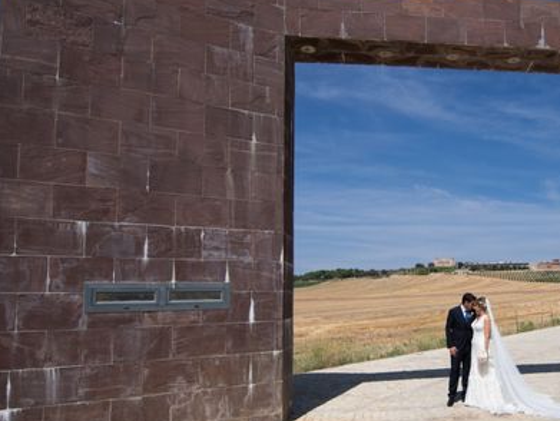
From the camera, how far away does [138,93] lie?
958cm

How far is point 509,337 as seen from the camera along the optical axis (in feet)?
80.6

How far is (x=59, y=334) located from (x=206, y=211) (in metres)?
2.62

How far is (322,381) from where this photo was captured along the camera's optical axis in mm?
14320

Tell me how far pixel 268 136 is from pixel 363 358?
406 inches

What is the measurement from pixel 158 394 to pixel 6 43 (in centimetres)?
518

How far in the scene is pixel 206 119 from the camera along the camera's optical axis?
393 inches

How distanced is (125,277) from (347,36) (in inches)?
210

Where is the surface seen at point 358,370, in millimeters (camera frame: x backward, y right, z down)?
(-15926, 1969, 3962)

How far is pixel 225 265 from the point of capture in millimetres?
9883

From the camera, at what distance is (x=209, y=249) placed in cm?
980

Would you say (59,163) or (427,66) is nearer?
(59,163)

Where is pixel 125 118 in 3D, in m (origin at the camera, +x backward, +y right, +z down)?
(-9.47, -2.22, -1.34)

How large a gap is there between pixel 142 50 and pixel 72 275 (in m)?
3.39

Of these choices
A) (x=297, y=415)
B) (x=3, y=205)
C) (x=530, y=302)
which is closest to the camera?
(x=3, y=205)

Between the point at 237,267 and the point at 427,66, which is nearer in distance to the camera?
the point at 237,267

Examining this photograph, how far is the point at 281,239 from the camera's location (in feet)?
33.8

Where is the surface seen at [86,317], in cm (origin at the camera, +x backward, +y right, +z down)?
(-898, -259, 143)

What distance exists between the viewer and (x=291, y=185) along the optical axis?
11.1 metres

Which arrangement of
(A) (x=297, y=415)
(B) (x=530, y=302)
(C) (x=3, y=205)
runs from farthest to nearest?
(B) (x=530, y=302), (A) (x=297, y=415), (C) (x=3, y=205)

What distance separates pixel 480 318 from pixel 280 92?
216 inches

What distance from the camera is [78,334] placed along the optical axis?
891 centimetres
